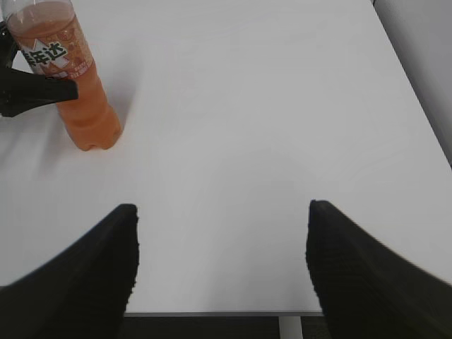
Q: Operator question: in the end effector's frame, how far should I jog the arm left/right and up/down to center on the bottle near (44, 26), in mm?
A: left 161 mm and up 49 mm
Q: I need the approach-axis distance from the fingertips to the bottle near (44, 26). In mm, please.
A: approximately 249 mm
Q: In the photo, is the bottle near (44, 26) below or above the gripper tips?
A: above
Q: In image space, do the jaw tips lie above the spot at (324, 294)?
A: yes
